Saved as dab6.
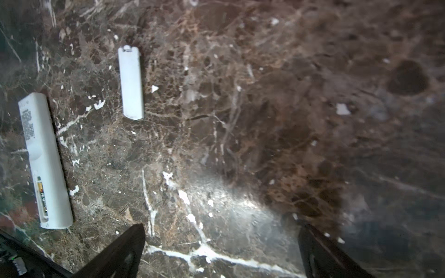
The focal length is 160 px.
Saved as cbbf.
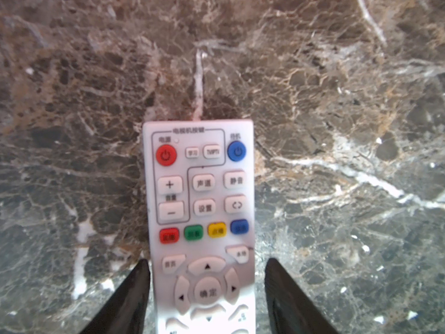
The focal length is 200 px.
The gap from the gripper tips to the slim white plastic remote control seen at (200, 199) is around 3.4 centimeters.
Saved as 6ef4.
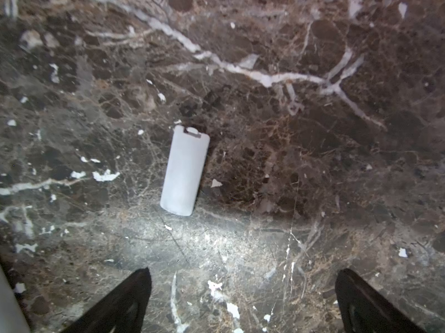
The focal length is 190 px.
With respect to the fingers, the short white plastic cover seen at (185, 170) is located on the left.
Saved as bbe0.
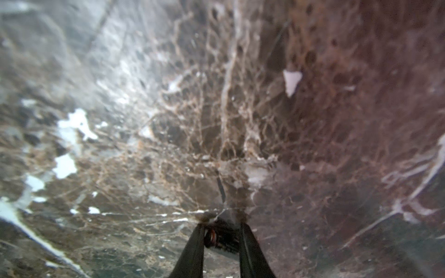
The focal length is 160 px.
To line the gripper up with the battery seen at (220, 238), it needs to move 0.1 centimeters to the right.
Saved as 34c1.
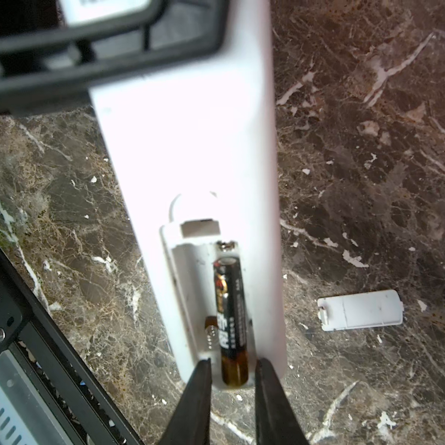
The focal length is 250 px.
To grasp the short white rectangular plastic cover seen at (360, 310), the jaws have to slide right.
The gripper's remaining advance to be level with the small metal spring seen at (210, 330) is 1.0 centimeters.
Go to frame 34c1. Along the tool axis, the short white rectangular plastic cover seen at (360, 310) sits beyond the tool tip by 8.9 centimeters.
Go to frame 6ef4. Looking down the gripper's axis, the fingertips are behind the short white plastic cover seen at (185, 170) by 5.7 centimeters.
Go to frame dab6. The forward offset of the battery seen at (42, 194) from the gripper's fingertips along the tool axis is 11.1 centimeters.
